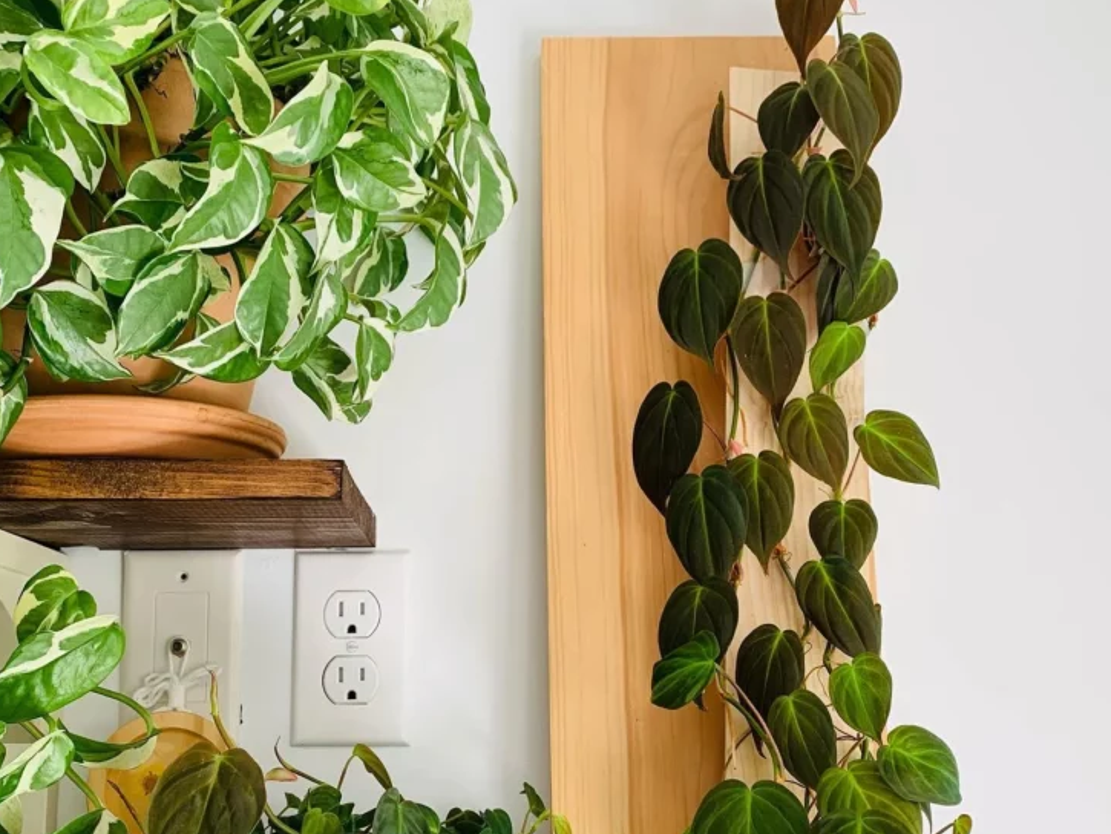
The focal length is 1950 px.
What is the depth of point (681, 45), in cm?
121.1
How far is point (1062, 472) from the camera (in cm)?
119.2
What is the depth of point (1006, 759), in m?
1.166
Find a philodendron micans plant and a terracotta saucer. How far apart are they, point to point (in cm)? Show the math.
Philodendron micans plant: at (742, 520), depth ≈ 106.6 cm
Terracotta saucer: at (141, 428), depth ≈ 98.9 cm
Offset across the image ≈ 31.9 cm
Depth offset = 106.6 - 98.9 = 7.7 cm
Distance = sqrt(offset across the image^2 + depth offset^2) = sqrt(31.9^2 + 7.7^2) = 32.8 cm
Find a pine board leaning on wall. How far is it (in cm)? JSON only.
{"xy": [590, 477], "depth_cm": 117.2}
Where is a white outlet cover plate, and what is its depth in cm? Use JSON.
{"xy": [334, 647], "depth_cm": 117.3}
